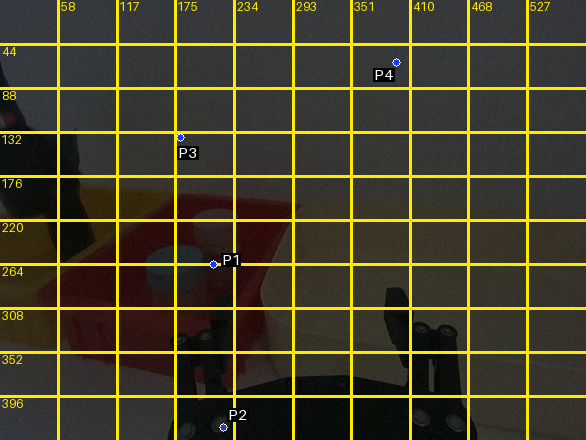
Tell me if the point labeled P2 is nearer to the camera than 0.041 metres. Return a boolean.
false

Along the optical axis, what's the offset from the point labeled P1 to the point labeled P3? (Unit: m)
approx. 0.148 metres

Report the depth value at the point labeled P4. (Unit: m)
approx. 0.439 metres

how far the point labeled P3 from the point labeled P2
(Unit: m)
approx. 0.505 metres

